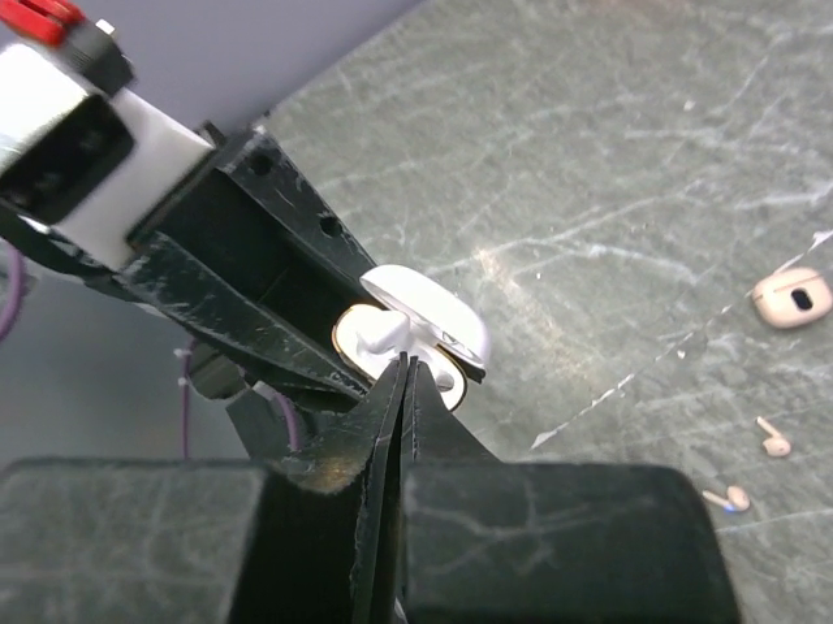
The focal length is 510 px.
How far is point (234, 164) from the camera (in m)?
0.18
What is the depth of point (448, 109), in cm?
57.8
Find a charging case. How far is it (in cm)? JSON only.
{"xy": [423, 321], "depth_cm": 18.0}
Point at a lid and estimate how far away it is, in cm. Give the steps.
Location: (397, 286)
Edges: (375, 267), (490, 352)
Apparent size = sqrt((490 - 375)**2 + (352 - 267)**2) = 143 px
Physical size ~ 5.0 cm
Distance = focal length * physical size / apparent size = 510 * 5.0 / 143 = 17.8 cm
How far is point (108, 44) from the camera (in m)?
0.15
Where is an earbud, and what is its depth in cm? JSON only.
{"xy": [776, 445], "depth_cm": 39.5}
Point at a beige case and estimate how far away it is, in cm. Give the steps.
Location: (794, 298)
Edges: (784, 272), (801, 324)
Apparent size = sqrt((801 - 784)**2 + (324 - 272)**2) = 55 px
Physical size ~ 4.4 cm
Distance = focal length * physical size / apparent size = 510 * 4.4 / 55 = 40.8 cm
